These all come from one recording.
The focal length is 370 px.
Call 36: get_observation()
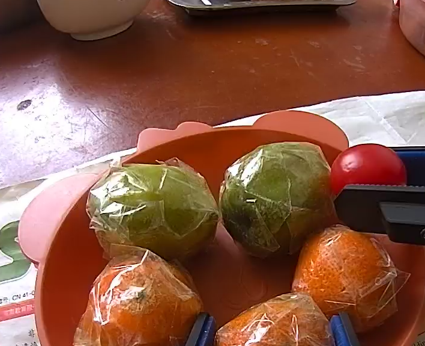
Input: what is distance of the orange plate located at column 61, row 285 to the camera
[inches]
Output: Looks like 5.0 inches.
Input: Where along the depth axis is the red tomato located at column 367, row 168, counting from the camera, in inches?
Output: Looks like 5.1 inches.
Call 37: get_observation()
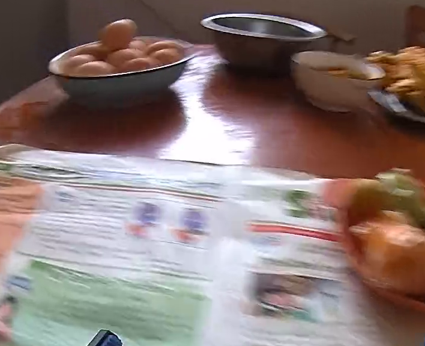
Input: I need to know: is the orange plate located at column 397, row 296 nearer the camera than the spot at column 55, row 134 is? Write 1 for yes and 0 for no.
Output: 1
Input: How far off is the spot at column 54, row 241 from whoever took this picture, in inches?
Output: That's 9.8 inches.
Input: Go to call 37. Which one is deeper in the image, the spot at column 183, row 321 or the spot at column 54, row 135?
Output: I'd go with the spot at column 54, row 135.
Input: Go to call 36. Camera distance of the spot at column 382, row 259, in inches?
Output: Roughly 4.5 inches from the viewpoint.
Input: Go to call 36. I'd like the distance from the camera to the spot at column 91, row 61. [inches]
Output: Somewhere near 11.4 inches.
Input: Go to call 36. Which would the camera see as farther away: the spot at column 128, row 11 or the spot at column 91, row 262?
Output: The spot at column 128, row 11 lies farther out.
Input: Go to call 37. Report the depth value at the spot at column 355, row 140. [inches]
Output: 15.7 inches or so.
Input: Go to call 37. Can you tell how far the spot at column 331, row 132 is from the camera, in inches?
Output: Approximately 16.2 inches.
